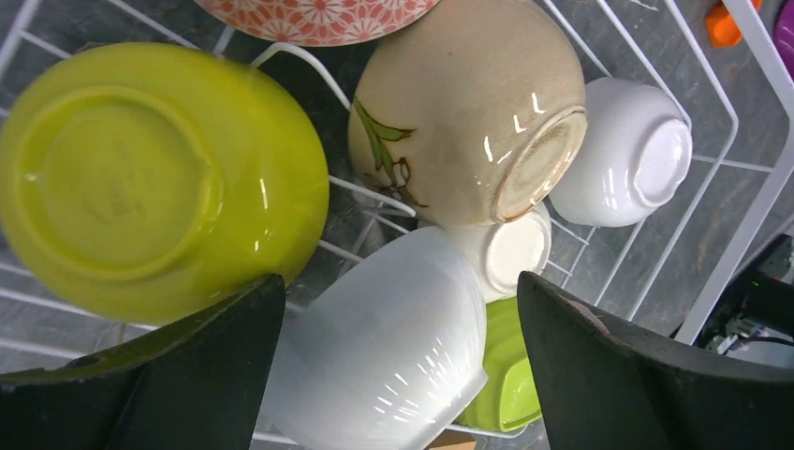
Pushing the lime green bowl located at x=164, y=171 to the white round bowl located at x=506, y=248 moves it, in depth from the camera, farther
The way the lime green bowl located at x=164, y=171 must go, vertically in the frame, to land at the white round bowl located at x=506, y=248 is down.
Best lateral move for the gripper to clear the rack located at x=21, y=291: right.
